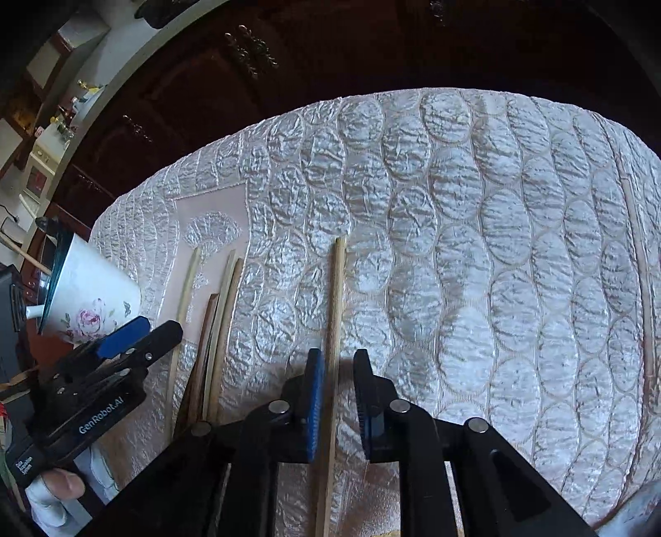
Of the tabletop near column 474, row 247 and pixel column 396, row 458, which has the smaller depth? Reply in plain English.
Of the tabletop near column 474, row 247 and pixel column 396, row 458, the camera is closer to pixel column 396, row 458.

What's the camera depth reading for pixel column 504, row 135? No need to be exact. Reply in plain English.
The estimated depth of pixel column 504, row 135 from the camera is 106 millimeters.

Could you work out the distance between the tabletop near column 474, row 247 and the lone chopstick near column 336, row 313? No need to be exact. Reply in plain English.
The distance of the tabletop near column 474, row 247 from the lone chopstick near column 336, row 313 is about 88 millimeters.

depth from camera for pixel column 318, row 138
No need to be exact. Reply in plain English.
The depth at pixel column 318, row 138 is 148 millimeters.

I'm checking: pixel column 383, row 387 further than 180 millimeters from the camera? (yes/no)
No.

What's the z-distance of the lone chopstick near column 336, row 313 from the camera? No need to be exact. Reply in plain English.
The lone chopstick near column 336, row 313 sits 145 millimeters from the camera.

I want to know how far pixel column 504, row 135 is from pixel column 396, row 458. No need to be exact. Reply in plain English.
Measured in 3D, the distance from pixel column 504, row 135 to pixel column 396, row 458 is 174 millimeters.

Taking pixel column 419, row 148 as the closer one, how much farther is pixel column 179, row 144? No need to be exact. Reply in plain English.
Relative to the camera, pixel column 179, row 144 is deeper than pixel column 419, row 148 by 445 millimeters.

